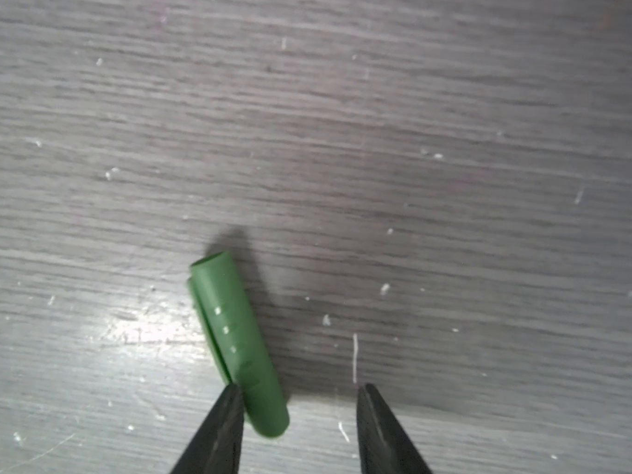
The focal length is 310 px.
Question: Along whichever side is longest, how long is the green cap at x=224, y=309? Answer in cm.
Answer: around 5.7 cm

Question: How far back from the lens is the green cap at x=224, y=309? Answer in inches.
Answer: I'd estimate 3.7 in.

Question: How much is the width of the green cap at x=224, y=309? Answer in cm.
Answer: About 1.6 cm.

